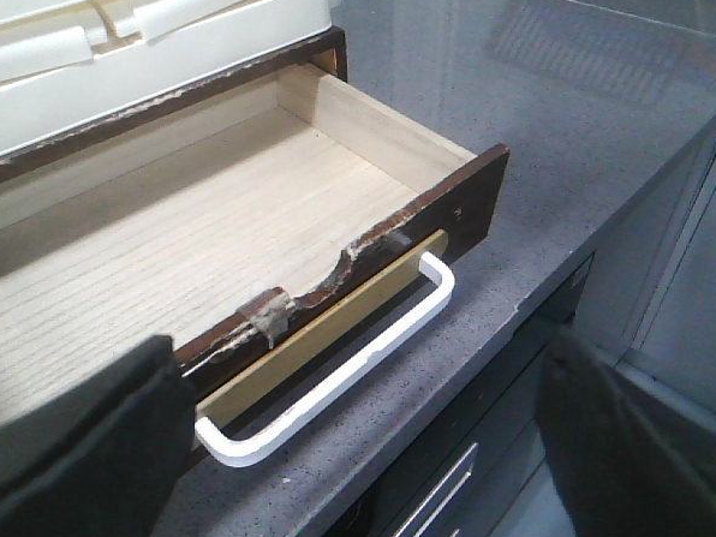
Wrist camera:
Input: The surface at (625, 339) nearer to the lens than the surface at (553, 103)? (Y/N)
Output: N
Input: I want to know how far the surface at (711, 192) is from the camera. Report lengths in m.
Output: 0.971
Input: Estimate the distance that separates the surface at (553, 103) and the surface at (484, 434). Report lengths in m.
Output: 0.417
